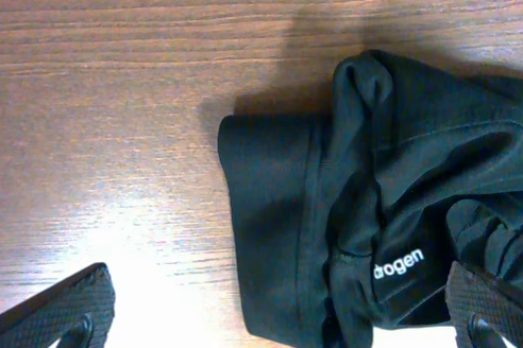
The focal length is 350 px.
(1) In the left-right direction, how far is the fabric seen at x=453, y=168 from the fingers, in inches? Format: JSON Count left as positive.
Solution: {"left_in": -4.0}
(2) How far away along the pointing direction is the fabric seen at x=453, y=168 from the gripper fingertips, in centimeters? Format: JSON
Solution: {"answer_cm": 11.0}
